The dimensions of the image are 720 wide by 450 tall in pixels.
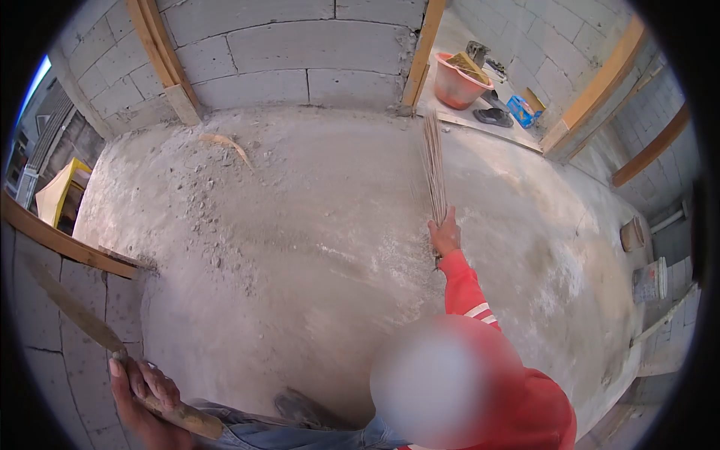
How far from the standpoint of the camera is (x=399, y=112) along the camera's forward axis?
838mm

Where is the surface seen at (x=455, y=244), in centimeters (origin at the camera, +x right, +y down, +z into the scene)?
(23.6, 3.6, 50.4)

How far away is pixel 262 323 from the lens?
22.51 inches

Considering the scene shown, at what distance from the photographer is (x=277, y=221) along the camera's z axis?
2.181 feet

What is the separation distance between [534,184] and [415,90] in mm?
680

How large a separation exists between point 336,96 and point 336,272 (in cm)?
65.3

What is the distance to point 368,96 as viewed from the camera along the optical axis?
2.558ft

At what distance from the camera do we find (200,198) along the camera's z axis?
68.1 centimetres

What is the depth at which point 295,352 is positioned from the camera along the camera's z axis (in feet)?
1.806

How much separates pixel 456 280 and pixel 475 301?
0.207 feet

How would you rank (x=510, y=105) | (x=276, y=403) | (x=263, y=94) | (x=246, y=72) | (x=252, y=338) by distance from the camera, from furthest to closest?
(x=510, y=105), (x=263, y=94), (x=246, y=72), (x=252, y=338), (x=276, y=403)

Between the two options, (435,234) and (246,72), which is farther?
(246,72)

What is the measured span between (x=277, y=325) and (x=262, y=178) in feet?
1.534

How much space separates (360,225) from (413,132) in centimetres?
43.7

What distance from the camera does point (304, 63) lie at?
635 mm

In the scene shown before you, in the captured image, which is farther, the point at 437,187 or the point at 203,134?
the point at 203,134

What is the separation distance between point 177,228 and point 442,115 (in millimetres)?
1153

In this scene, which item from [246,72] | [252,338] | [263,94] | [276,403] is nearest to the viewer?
[276,403]

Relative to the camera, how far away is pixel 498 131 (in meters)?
0.880

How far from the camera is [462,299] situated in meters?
0.425

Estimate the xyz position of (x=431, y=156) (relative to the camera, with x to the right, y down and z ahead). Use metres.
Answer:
(0.228, -0.217, 0.638)

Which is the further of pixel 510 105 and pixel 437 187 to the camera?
pixel 510 105

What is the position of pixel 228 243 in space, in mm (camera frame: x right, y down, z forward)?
(-389, 45, 632)
